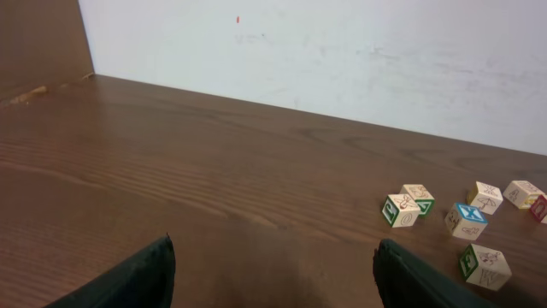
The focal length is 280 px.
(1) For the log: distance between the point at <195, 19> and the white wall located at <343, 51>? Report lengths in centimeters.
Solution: 30.5 centimeters.
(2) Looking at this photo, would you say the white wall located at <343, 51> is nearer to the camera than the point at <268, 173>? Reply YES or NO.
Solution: NO.
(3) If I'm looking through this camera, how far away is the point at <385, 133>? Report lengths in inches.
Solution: 22.3 inches.
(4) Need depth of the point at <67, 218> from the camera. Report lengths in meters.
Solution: 0.299 meters.
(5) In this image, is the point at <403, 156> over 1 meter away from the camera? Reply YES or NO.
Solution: NO.
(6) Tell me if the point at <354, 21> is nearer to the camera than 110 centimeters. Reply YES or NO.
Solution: YES.
